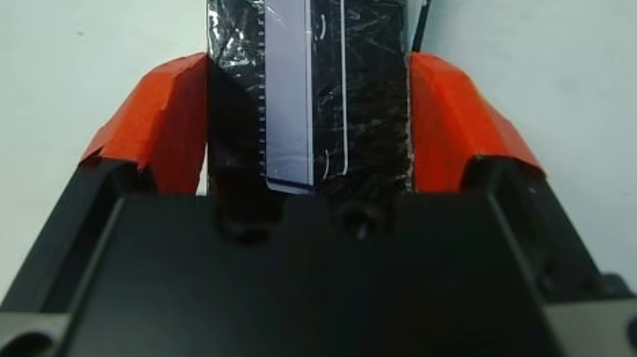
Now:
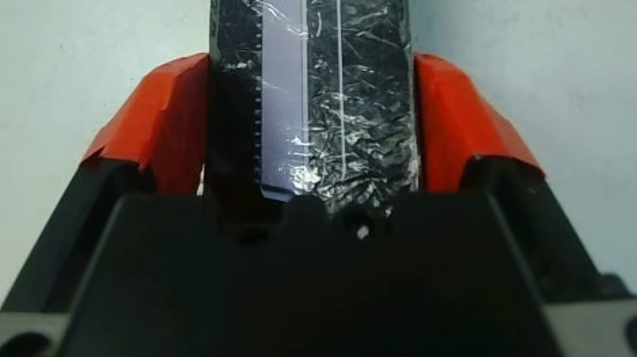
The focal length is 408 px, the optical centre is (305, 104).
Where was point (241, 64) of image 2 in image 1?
moved
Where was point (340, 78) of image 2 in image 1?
moved
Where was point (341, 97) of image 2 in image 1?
moved
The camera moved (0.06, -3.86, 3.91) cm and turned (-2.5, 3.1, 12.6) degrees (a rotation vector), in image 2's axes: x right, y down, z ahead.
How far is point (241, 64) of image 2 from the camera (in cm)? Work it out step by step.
In image 1: it moved, so can't triangulate
Depth by eye ≈ 11.9 cm
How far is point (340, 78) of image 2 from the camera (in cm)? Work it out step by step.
In image 1: it moved, so can't triangulate
Depth by eye ≈ 11.0 cm
